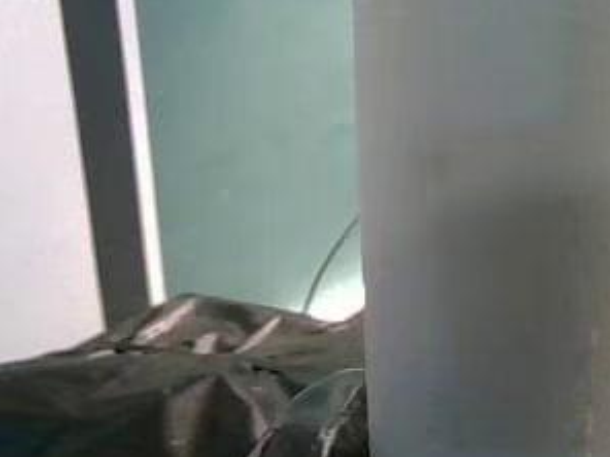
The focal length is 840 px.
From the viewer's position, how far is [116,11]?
2.687 ft

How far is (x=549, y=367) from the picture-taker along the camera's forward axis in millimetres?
59

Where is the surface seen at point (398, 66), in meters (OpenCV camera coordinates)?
(0.007, -0.012, 0.062)

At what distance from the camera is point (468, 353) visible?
62 millimetres

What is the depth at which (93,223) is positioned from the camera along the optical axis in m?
0.802

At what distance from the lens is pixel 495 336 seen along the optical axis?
6.0 cm

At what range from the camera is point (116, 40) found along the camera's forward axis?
820mm

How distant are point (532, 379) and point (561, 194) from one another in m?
0.014

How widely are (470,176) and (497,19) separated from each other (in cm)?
1.1

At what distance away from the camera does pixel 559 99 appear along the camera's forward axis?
5.7 centimetres

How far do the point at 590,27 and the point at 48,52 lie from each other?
741mm

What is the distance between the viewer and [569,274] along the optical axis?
0.058 metres

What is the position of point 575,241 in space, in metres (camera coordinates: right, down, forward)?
(0.019, 0.001, 0.058)

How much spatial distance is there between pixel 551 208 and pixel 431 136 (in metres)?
0.010

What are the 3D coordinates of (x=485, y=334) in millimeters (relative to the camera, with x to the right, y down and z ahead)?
(13, 8, 61)

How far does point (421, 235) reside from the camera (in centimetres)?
6.2
